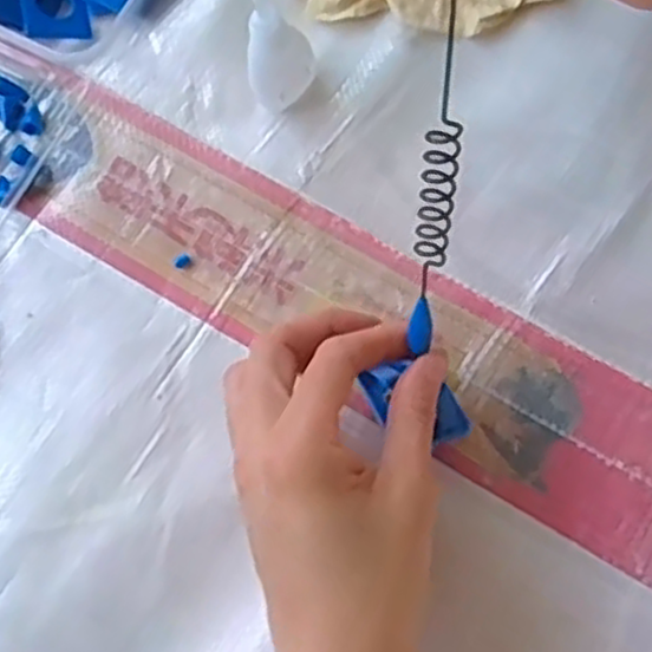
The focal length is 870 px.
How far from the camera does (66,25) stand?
0.442 metres

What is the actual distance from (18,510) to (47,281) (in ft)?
0.341

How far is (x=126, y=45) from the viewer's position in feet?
1.458

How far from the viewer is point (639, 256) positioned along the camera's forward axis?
0.393 metres

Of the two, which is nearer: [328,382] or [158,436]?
[328,382]

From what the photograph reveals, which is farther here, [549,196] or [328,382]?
[549,196]

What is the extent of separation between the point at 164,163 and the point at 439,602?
0.778 ft

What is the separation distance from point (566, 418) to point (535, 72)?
170 mm

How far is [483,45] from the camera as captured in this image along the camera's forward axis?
1.381ft

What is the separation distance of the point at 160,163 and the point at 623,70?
0.757 feet

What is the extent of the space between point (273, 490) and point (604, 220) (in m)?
0.203

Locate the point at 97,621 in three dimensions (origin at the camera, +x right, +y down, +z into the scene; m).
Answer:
(-0.095, 0.123, 0.387)

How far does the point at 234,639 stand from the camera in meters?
0.381

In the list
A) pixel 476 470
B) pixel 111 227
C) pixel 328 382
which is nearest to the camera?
pixel 328 382

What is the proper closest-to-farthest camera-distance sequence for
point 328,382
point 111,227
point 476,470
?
point 328,382, point 476,470, point 111,227

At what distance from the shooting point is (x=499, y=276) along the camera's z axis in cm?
39.6

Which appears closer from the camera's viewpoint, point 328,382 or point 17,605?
point 328,382

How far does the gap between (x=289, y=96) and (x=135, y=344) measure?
13.9 centimetres

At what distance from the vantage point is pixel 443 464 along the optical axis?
38.4 centimetres

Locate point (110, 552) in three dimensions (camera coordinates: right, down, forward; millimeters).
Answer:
(-91, 95, 392)

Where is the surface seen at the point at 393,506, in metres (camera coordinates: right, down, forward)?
(0.025, 0.063, 0.314)

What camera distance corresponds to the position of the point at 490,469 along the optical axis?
382 millimetres

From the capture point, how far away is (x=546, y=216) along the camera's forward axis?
1.314 ft
